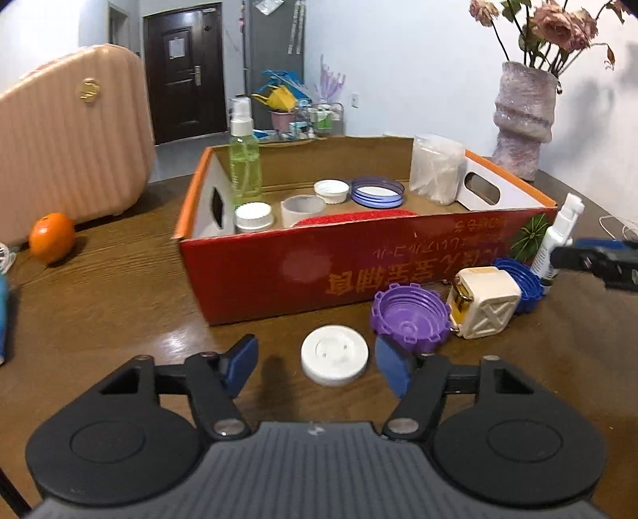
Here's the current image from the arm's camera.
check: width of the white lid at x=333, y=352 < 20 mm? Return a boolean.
false
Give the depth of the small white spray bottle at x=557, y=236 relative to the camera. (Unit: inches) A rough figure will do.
7 in from the camera.
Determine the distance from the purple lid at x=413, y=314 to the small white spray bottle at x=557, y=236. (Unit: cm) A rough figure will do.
I get 15 cm.
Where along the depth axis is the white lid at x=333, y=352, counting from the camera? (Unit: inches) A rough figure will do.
Roughly 7 in from the viewpoint.
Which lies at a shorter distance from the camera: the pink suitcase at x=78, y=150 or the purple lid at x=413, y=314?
the purple lid
